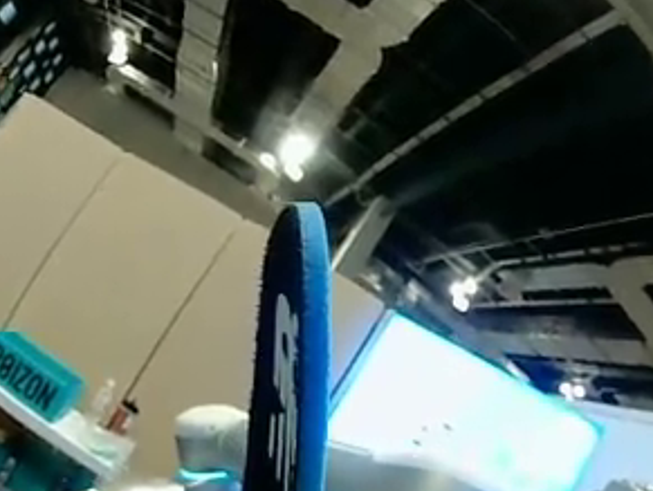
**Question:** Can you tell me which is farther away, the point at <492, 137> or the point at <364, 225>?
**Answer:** The point at <364, 225>.

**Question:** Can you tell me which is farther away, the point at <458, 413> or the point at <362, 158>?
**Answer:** The point at <362, 158>.

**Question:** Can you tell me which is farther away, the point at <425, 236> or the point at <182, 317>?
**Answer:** The point at <425, 236>.

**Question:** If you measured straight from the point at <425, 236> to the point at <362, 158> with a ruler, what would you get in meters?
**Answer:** About 1.56 m.

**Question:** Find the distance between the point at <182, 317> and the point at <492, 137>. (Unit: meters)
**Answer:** About 4.11 m.

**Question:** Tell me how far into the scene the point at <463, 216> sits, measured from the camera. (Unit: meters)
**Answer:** About 6.26 m.

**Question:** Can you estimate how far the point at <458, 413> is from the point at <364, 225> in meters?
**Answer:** About 5.36 m.

